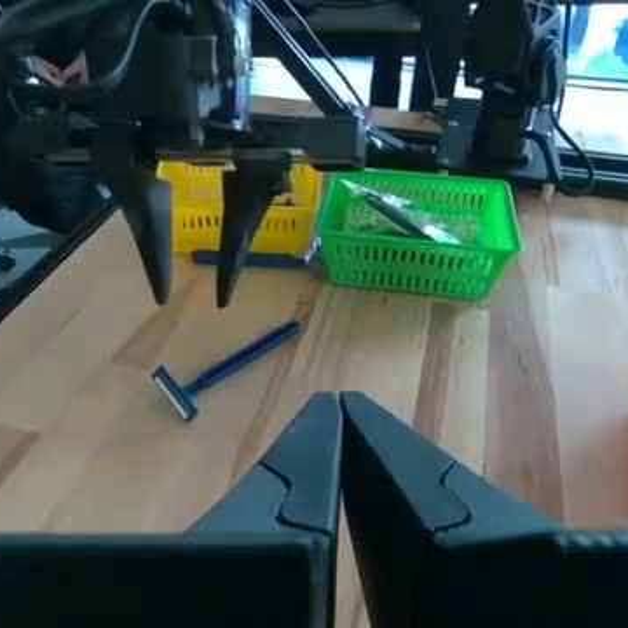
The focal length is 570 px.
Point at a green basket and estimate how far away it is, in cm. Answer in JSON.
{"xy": [382, 262], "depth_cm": 44.3}
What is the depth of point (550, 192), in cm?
57.8
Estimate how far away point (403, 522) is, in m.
0.065
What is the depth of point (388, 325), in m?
0.432
